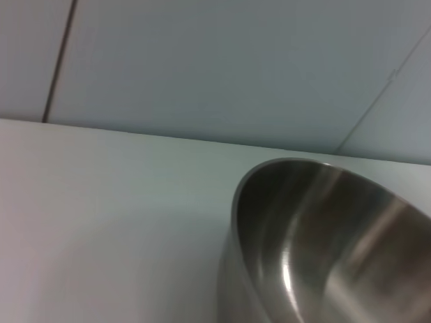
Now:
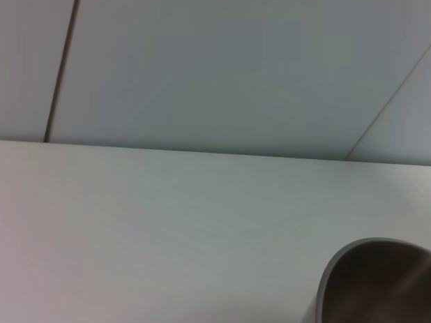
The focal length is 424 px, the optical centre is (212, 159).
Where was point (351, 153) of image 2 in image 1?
[341, 147]
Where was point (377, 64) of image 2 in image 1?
[370, 59]
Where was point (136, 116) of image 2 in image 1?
[134, 100]
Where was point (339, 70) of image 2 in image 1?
[334, 63]
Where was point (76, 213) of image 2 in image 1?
[74, 189]
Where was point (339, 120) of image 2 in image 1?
[332, 114]
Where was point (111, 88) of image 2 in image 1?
[110, 70]
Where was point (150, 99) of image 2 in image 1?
[149, 84]
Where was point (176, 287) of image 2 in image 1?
[173, 263]
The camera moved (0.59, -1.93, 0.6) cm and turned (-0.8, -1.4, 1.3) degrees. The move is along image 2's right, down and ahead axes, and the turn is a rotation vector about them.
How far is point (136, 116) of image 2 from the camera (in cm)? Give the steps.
In image 1: (134, 100)
Lens distortion: small
Corrected for the turn = (134, 100) rotated by (0.8, 1.4, -1.3) degrees = (143, 96)
Parallax in y = 96 - 116 = -20 px
Pixels from centre = 96 - 159 = -63 px
Depth = (focal length * move down - pixels from centre * move ahead) / parallax = (424 * (-1.93) - (-63) * 0.6) / (-20) = (-818.32 - (-37.8)) / (-20) = -780.52 / (-20) = 39.0 cm
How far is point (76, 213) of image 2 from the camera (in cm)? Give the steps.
In image 1: (74, 189)
Lens distortion: small
Corrected for the turn = (74, 189) rotated by (0.8, 1.4, -1.3) degrees = (86, 186)
Parallax in y = 186 - 213 = -27 px
Pixels from centre = 186 - 159 = 27 px
Depth = (focal length * move down - pixels from centre * move ahead) / parallax = (424 * (-1.93) - 27 * 0.6) / (-27) = (-818.32 - 16.2) / (-27) = -834.52 / (-27) = 30.9 cm
